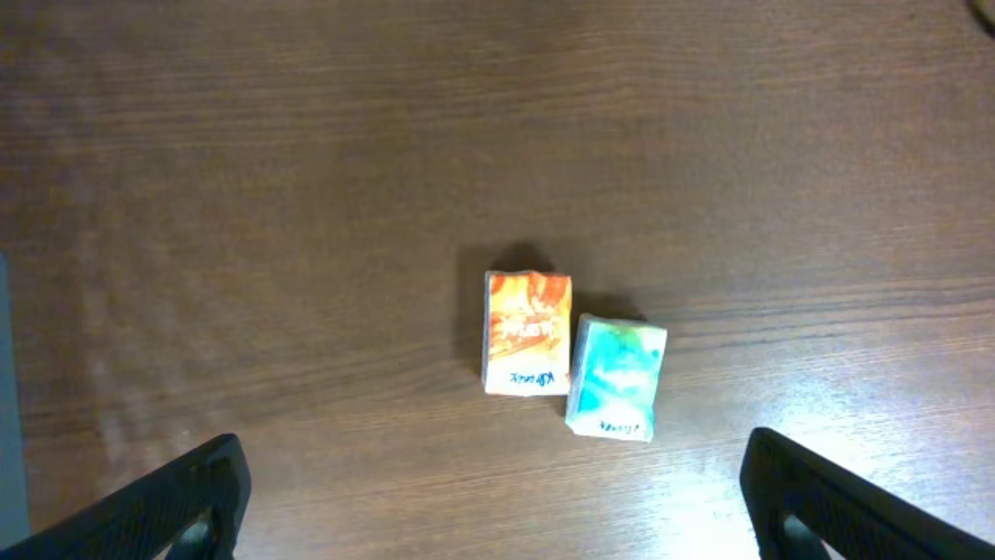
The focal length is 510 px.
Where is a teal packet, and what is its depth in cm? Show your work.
Pixel: (619, 344)
Edge pixels: (608, 435), (623, 321)
Size in pixels = sqrt((623 - 608)^2 + (435 - 321)^2) = 115 px
Actual size: about 7.3 cm
Distance from the camera = focal length * actual size / size in pixels = 510 * 7.3 / 115 = 32.4 cm
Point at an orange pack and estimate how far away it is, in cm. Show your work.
Pixel: (526, 316)
Edge pixels: (525, 395), (528, 273)
Size in pixels = sqrt((528 - 525)^2 + (395 - 273)^2) = 122 px
Actual size: about 7.5 cm
Distance from the camera = focal length * actual size / size in pixels = 510 * 7.5 / 122 = 31.4 cm
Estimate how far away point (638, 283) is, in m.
0.35
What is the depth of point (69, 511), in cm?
31.5
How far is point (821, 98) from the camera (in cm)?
35.3
